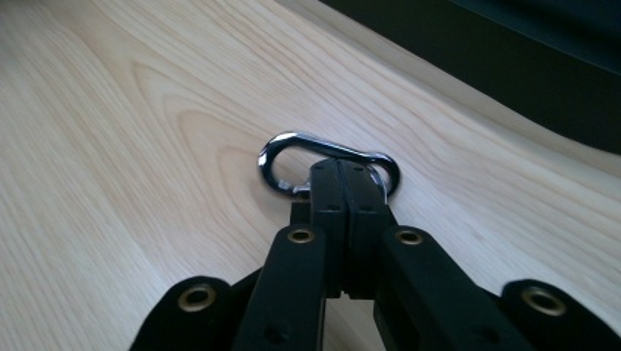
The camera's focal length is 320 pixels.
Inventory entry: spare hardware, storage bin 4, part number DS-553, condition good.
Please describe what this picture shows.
A black robotic gripper is positioned at a shiny metal carabiner lying on a light wood-grain surface, with a dark object at the upper right.

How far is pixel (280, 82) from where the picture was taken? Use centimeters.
approximately 14 centimeters

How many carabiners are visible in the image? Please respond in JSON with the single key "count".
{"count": 1}

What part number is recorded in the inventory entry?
The recorded part number is DS-553.

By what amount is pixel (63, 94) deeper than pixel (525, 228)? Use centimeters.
approximately 5 centimeters

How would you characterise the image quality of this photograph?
The image is somewhat soft and grainy.

